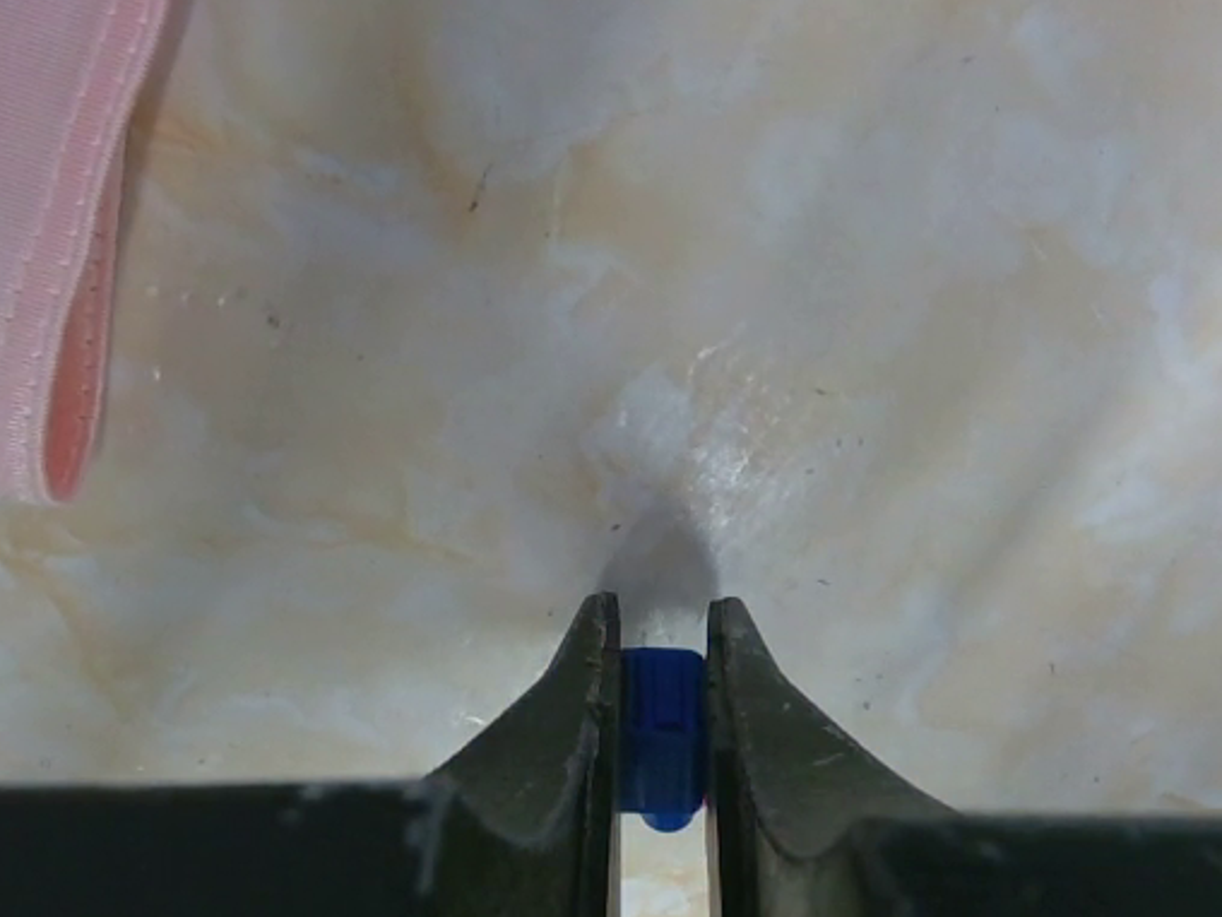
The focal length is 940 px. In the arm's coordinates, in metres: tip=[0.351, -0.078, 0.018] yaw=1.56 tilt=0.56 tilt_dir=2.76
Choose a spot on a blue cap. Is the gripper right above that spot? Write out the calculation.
Blue cap: pixel (660, 730)
Going straight down, the gripper lands at: (664, 605)
Error right in the picture ≈ -0.007 m
Error up in the picture ≈ -0.001 m
Picture right, in the arm's axes = (cos(yaw), sin(yaw)) = (cos(1.56), sin(1.56)) = (0.011, 1.000)
Picture up, in the arm's axes = (-sin(yaw), cos(yaw)) = (-1.000, 0.011)
Move = error right * picture right + error up * picture up = -0.007 * (0.011, 1.000) + (-0.001) * (-1.000, 0.011) = (0.001, -0.007) m
Target = tip + move = (0.351, -0.078) + (0.001, -0.007) = (0.352, -0.085) m
Length of the move = sqrt(0.001^2 + (-0.007)^2) = 0.007 m
Lined up (within 0.02 m)? 0.007 < 0.02, so yes
